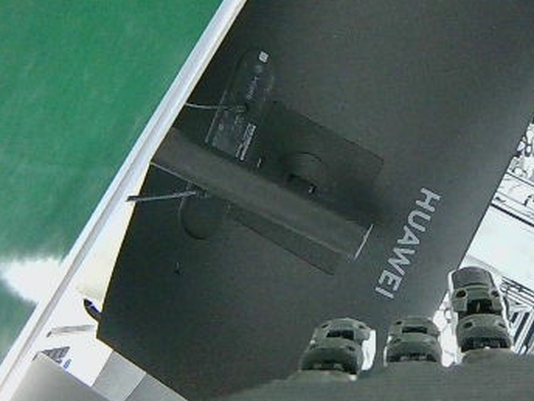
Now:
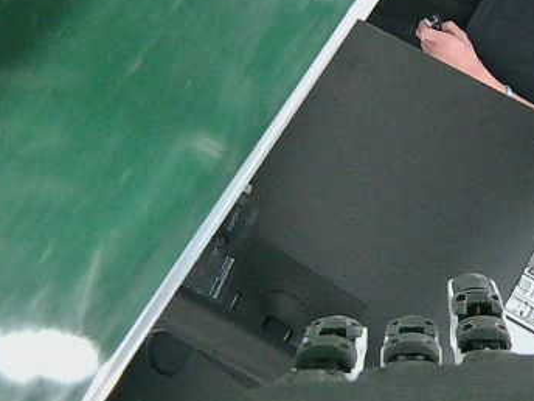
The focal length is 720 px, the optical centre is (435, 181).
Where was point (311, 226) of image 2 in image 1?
[326, 90]
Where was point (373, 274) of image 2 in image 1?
[388, 132]
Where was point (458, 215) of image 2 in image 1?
[467, 71]
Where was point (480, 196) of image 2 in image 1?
[487, 52]
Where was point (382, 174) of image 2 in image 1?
[392, 36]
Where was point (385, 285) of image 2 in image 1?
[400, 142]
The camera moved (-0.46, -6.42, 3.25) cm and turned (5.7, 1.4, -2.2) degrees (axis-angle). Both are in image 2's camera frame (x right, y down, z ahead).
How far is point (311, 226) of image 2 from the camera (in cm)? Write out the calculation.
In image 1: (326, 90)
Lens distortion: small
Without the rotation = (326, 90) rotated by (-5.7, -1.4, 2.2) degrees = (311, 157)
Parallax in y = 157 − 226 = -69 px
Pixels from centre = 157 − 181 = -24 px
Depth = (focal length × move down − pixels from centre × move ahead) / parallax = (720 × (-6.42) − (-24) × 3.25) / (-69) = (-4622.4 − (-78)) / (-69) = -4544.4 / (-69) = 65.9 cm
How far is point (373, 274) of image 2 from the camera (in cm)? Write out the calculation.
In image 1: (388, 132)
Lens distortion: small
Without the rotation = (388, 132) rotated by (-5.7, -1.4, 2.2) degrees = (371, 202)
Parallax in y = 202 − 274 = -72 px
Pixels from centre = 202 − 181 = 21 px
Depth = (focal length × move down − pixels from centre × move ahead) / parallax = (720 × (-6.42) − 21 × 3.25) / (-72) = (-4622.4 − 68.25) / (-72) = -4690.65 / (-72) = 65.1 cm
